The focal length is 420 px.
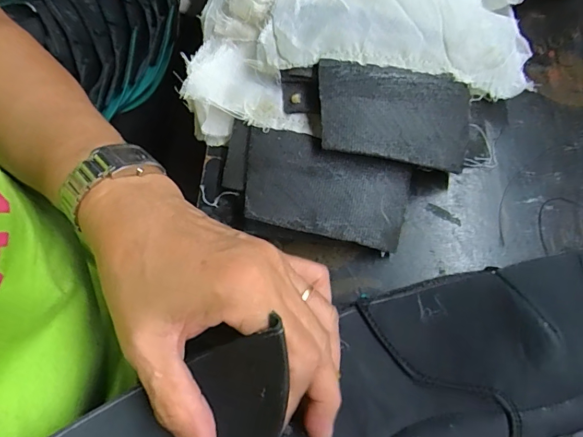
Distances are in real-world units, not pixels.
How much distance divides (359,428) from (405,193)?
0.146 metres

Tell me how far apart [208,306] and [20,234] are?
0.106 meters

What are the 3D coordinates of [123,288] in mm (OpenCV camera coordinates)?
(-73, 30, 181)

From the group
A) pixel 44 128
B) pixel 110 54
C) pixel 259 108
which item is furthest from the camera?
pixel 110 54

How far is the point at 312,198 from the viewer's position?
267mm

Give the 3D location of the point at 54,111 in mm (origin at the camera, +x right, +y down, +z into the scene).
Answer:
(-140, -63, 246)

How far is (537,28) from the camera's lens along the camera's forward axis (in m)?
0.346

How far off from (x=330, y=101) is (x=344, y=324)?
13.8 centimetres

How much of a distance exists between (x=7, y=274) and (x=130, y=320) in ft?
0.209

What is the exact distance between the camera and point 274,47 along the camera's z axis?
0.951 ft

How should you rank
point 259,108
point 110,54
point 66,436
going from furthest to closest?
1. point 110,54
2. point 259,108
3. point 66,436

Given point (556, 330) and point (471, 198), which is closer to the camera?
point (556, 330)

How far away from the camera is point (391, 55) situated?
0.274 m

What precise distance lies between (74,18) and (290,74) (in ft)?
1.139

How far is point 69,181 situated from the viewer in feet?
0.712

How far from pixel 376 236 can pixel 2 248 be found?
0.200 m

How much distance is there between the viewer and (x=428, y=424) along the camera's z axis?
200mm

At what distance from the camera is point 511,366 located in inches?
7.57

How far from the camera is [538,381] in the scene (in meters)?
0.189

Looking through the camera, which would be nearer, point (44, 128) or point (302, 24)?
point (44, 128)

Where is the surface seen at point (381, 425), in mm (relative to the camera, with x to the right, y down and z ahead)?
(44, 102, 206)

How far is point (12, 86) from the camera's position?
0.822 feet
